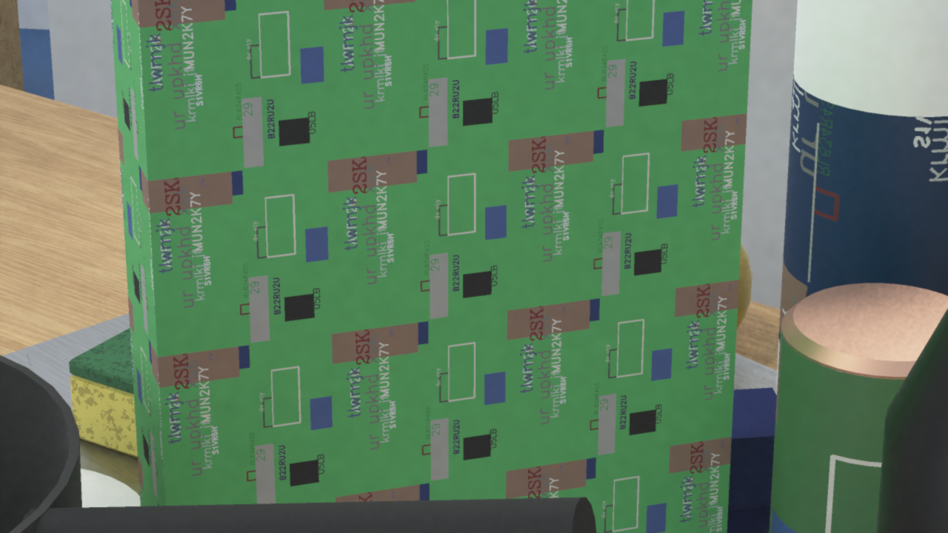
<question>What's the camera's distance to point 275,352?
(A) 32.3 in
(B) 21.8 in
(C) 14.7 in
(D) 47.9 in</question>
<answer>A</answer>
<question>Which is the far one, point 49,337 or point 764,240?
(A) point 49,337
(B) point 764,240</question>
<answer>B</answer>
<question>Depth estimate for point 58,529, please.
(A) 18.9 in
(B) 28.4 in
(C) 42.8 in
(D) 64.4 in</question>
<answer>B</answer>
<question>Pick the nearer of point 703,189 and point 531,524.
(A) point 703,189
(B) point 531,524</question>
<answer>B</answer>
